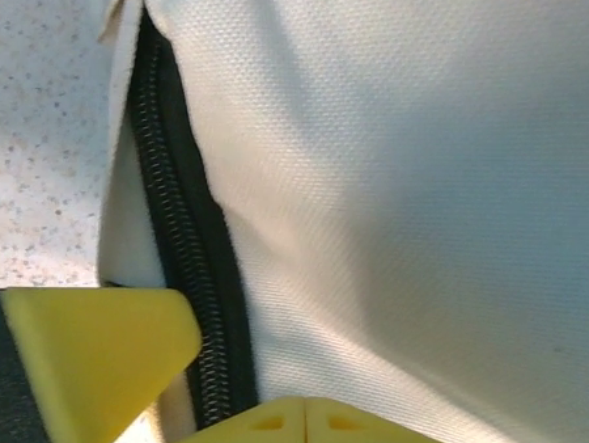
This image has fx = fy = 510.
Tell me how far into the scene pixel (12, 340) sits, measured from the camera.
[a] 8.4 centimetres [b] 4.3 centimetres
[a] 8.4 centimetres
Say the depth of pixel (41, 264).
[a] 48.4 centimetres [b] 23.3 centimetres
[b] 23.3 centimetres
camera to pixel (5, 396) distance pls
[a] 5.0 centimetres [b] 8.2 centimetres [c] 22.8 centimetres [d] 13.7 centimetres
[b] 8.2 centimetres
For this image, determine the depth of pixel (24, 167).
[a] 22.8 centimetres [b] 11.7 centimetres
[a] 22.8 centimetres
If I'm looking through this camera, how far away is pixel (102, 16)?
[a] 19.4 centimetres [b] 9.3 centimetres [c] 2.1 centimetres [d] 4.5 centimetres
[a] 19.4 centimetres
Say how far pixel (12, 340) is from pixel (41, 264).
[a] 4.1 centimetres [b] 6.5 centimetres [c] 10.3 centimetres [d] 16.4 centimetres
[d] 16.4 centimetres
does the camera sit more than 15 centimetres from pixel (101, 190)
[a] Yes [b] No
[a] Yes
